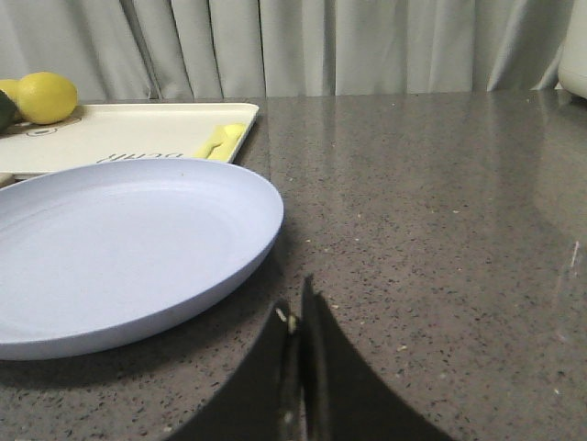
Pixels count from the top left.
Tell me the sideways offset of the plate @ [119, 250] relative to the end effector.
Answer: The arm's lateral step to align the jaws with the plate @ [119, 250] is 12.4 centimetres left.
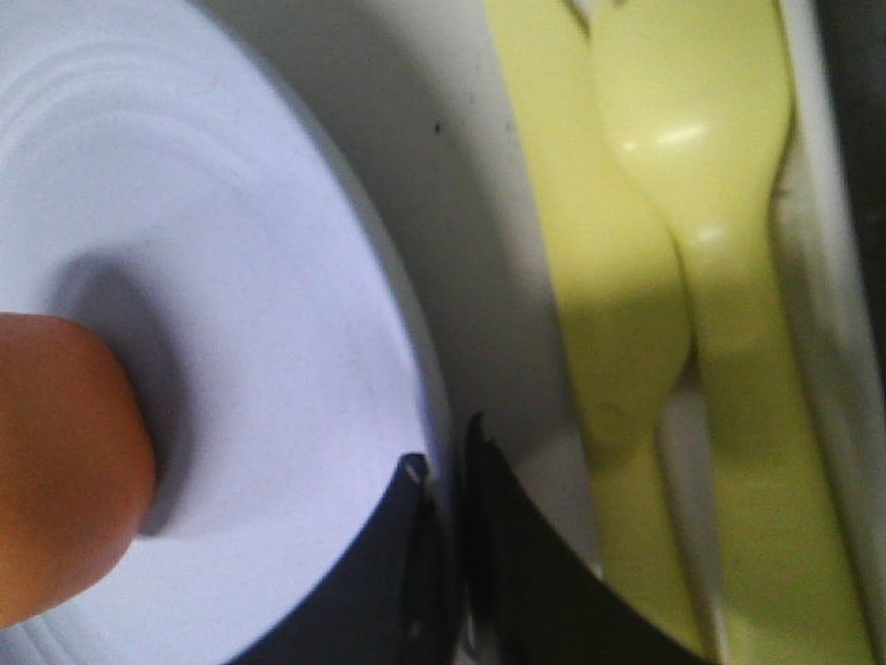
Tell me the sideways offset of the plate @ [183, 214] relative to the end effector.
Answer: The arm's lateral step to align the jaws with the plate @ [183, 214] is 6.0 centimetres left.
